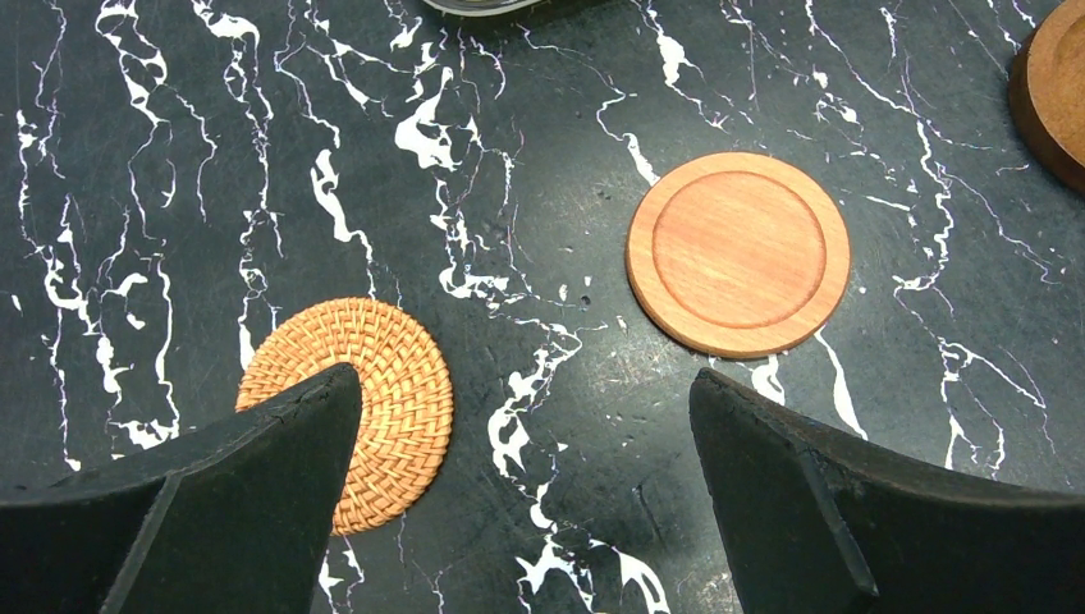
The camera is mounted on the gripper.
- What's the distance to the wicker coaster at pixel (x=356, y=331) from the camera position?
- Its depth is about 24.0 centimetres.
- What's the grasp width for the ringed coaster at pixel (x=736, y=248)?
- 8.8 centimetres or so.
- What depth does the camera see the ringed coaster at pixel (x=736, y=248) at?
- Close to 22.8 centimetres.
